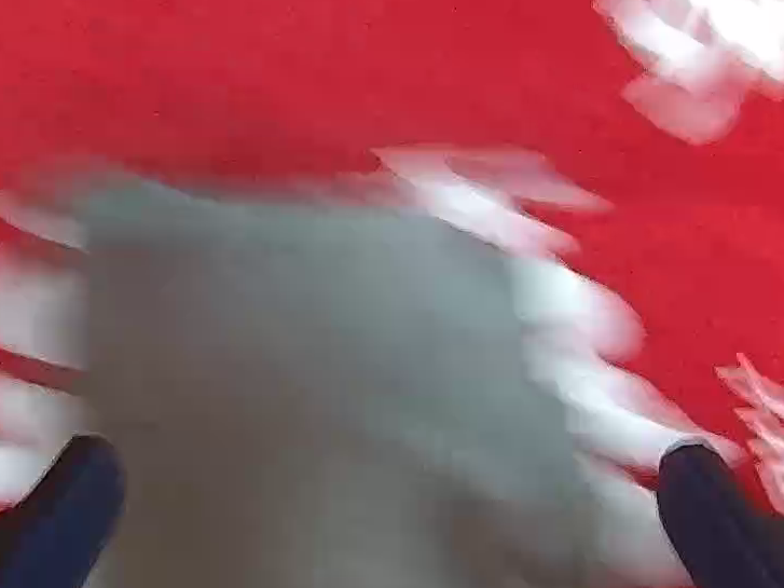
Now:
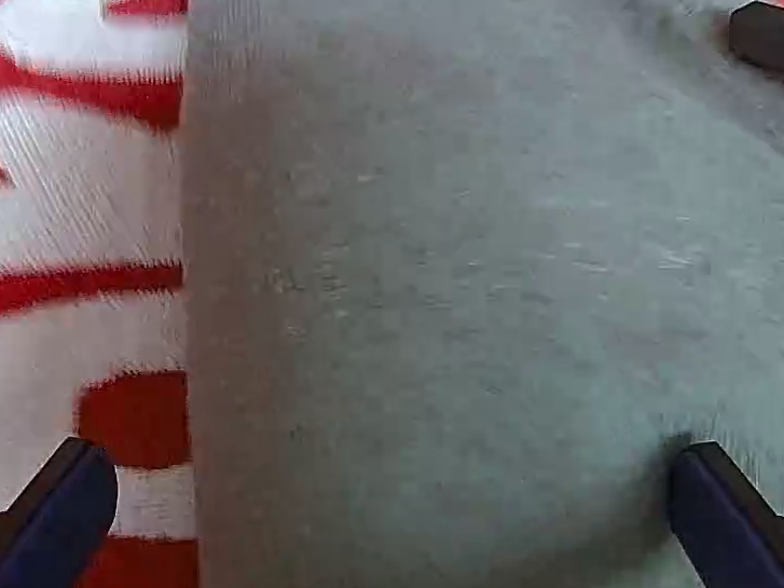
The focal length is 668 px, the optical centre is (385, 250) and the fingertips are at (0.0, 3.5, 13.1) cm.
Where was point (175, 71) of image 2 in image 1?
[80, 348]
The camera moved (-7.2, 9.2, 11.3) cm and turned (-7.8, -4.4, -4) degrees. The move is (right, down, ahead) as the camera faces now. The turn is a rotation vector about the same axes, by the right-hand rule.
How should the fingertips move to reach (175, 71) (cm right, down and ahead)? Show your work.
Match in image 1: (80, 348)
Lens distortion: too large to triangulate
Estimated depth ≈ 18.3 cm
Right of the camera ≈ -6.1 cm
Down from the camera ≈ -5.2 cm
Offset = (right, down, depth) - fingertips = (-6.1, -5.2, 18.3) - (0.0, 3.5, 13.1) = (-6.1, -8.7, 5.2) cm
Would closing now pinch that exact spot? no
